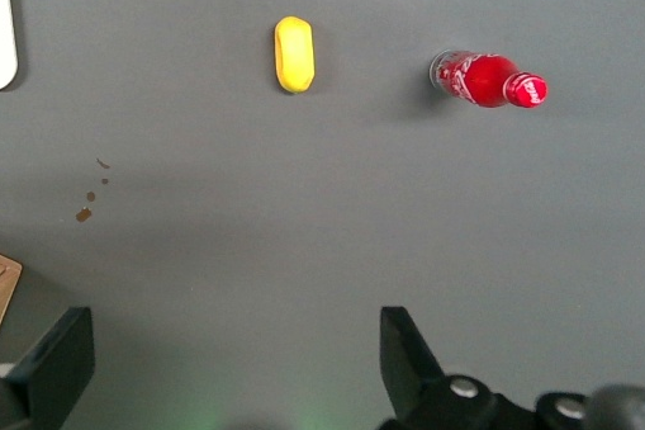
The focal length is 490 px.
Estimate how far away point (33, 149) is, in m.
0.59
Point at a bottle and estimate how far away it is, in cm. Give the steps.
Position in the image: (485, 79)
Edge pixels: (485, 107), (491, 55)
Apparent span = sqrt((491 - 485)^2 + (107 - 55)^2) = 52 px
Actual span: about 5.1 cm
Depth = focal length * actual span / apparent span = 490 * 5.1 / 52 = 48.1 cm
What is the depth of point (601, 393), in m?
0.13
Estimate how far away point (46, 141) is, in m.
0.59
